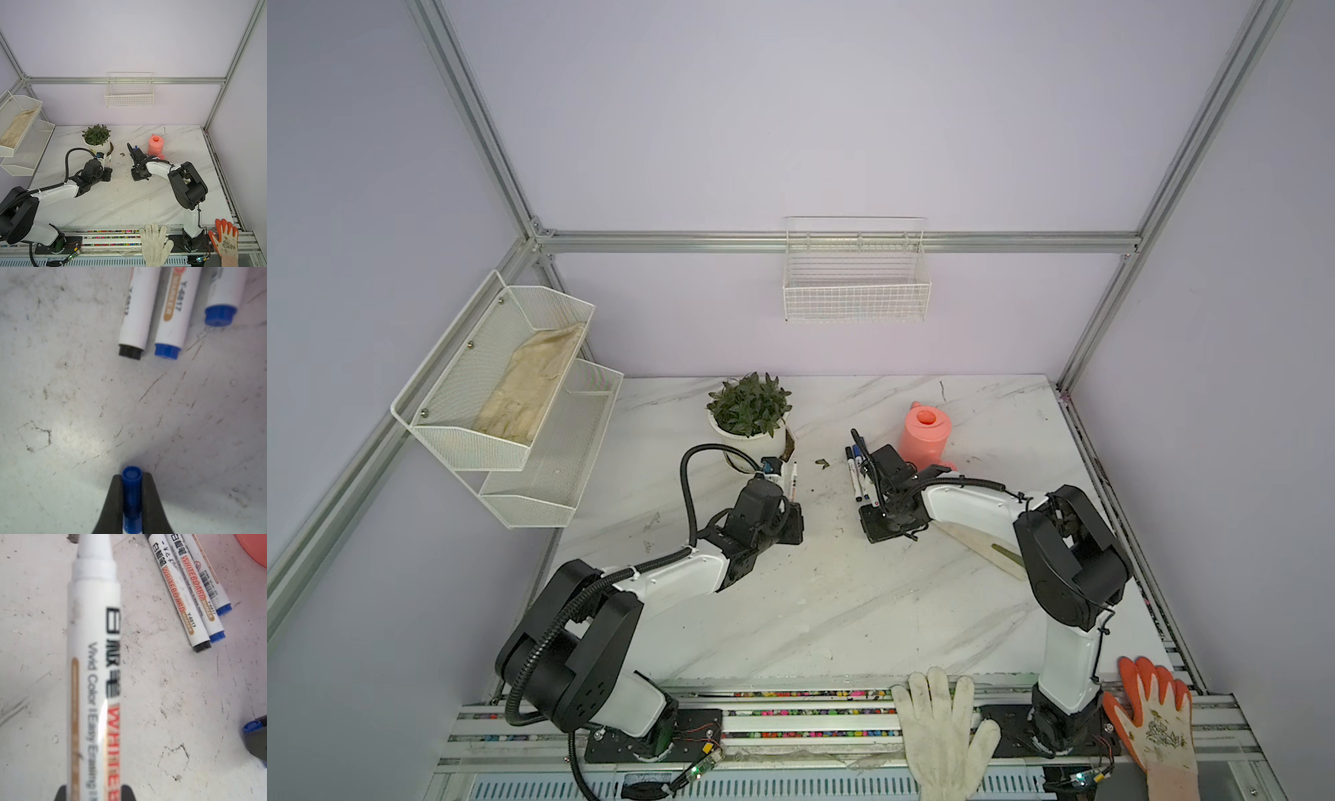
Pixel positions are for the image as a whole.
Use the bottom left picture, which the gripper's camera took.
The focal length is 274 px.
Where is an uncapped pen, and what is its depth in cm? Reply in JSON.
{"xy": [94, 660], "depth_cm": 6.3}
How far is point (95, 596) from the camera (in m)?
0.063
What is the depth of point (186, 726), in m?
0.199
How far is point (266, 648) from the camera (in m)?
0.250
